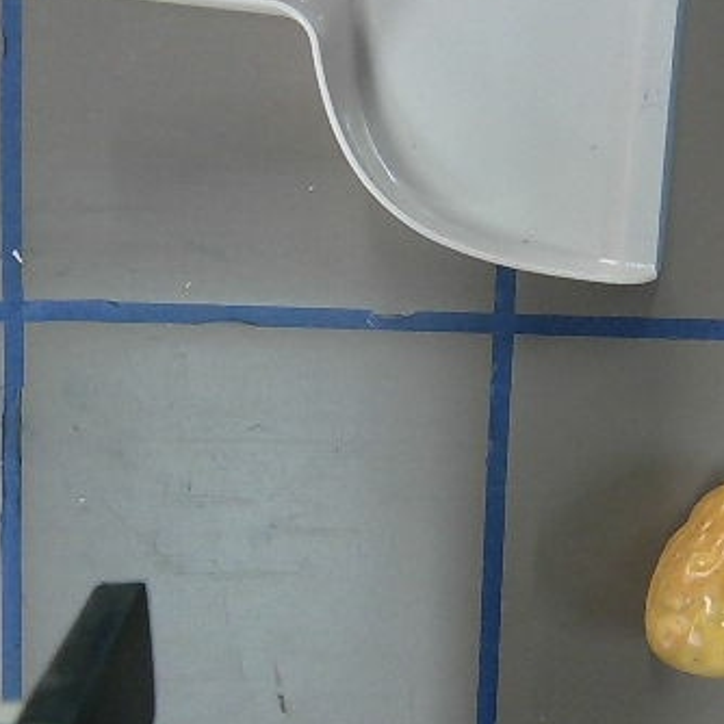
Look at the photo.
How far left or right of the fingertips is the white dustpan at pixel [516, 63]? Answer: 4.3 cm right.
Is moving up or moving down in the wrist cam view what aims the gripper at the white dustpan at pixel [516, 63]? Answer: Up.
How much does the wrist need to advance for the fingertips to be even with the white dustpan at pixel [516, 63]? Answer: About 34.2 cm.
